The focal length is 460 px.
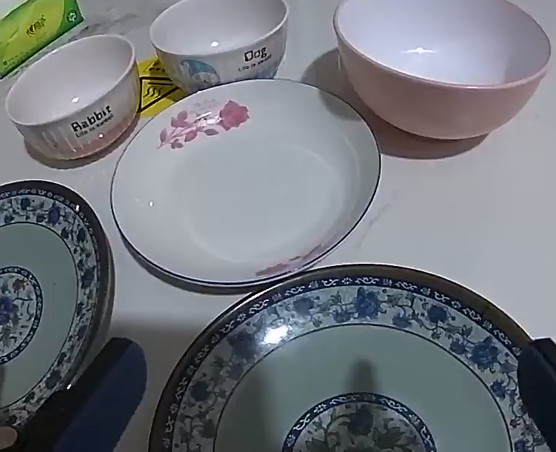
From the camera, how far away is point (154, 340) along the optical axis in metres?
0.25

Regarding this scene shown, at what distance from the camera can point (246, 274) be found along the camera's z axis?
24.6 centimetres

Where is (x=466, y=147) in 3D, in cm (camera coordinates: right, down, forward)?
(13.6, -5.7, 30.7)

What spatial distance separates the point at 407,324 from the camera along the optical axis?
0.732 feet

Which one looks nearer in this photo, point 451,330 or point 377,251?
point 451,330

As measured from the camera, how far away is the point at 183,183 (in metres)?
0.31

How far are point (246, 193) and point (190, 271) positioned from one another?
75 millimetres

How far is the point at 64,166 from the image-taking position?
34.3 centimetres

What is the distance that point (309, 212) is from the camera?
0.28m

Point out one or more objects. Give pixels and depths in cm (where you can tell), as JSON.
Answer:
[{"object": "larger pink bowl", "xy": [442, 56], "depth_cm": 34.5}, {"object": "Dog bowl", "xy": [218, 41]}, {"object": "yellow sticker", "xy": [160, 94], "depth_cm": 38.3}, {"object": "white rose plate", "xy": [246, 182], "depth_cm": 30.8}, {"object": "Rabbit bowl", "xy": [71, 98], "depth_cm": 36.4}]

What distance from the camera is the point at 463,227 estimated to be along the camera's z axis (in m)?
0.27

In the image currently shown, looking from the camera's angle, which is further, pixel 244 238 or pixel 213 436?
pixel 244 238

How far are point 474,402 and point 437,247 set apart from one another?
0.10 meters

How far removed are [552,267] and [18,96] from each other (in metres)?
0.41

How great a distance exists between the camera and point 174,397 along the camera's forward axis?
0.20 meters

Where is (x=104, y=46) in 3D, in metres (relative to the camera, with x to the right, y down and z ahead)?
(-0.152, -0.150, 0.348)

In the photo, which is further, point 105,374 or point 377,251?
point 377,251

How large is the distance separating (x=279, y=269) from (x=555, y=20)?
0.45 m
